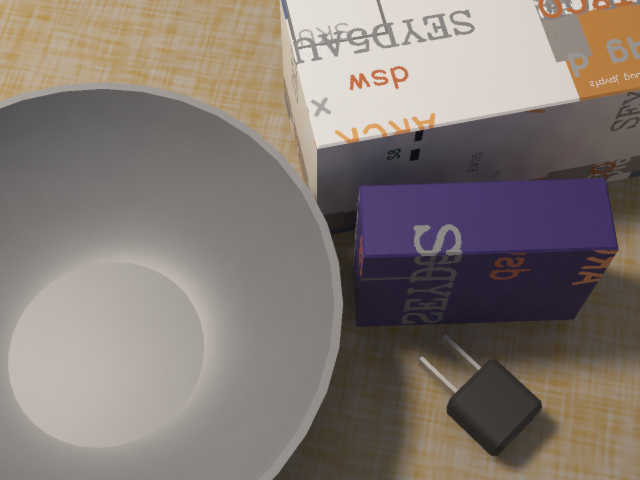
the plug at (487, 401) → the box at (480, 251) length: 6.3 cm
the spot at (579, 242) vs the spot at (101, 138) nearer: The spot at (579, 242)
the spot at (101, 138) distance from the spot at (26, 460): 12.4 cm
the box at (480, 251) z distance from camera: 33.6 cm
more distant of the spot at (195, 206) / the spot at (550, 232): The spot at (195, 206)
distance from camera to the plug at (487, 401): 36.6 cm
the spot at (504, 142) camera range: 37.1 cm
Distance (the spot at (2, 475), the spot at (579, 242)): 21.6 cm
